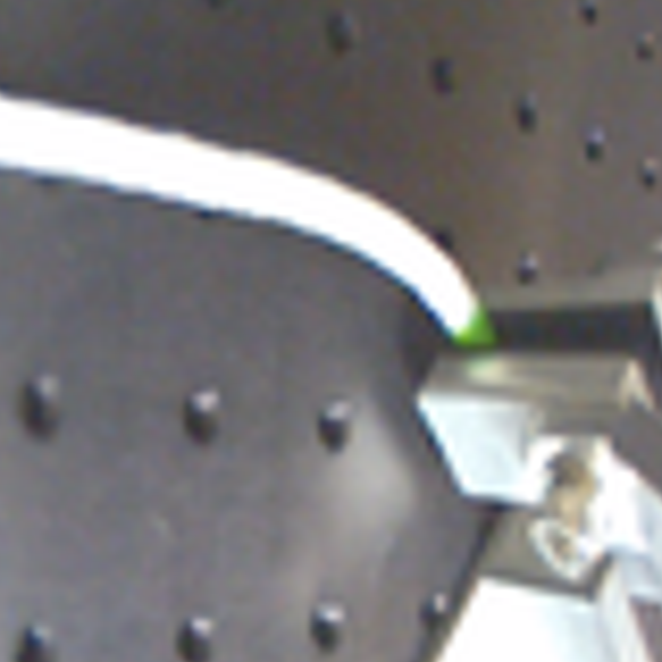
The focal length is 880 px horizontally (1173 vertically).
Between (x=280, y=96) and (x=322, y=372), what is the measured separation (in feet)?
0.109

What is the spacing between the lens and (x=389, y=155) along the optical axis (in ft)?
0.491

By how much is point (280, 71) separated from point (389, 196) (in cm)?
2.6

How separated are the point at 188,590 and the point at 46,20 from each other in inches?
2.45

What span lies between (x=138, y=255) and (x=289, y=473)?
3.5 centimetres

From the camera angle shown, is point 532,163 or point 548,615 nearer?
point 548,615

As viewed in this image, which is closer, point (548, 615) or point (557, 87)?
point (548, 615)

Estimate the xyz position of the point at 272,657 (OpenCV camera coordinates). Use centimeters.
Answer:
(-0.9, 3.7, 13.0)

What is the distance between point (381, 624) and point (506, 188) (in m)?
0.068

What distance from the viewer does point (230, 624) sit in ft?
0.411

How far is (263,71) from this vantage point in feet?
0.437

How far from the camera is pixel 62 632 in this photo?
0.356 ft

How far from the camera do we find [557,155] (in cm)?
18.1

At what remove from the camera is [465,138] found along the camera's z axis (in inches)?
6.40

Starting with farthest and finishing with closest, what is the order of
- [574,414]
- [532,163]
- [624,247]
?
[624,247] → [532,163] → [574,414]

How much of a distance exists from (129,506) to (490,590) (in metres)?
0.072

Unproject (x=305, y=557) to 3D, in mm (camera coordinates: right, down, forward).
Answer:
(-4, 26, 135)

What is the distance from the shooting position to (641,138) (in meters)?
0.205

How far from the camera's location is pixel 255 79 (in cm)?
13.2

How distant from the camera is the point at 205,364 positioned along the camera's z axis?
0.125 meters

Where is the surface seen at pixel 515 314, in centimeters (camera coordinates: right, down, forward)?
(3.0, -0.2, 14.0)

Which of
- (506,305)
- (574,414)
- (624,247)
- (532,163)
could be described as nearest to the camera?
(574,414)
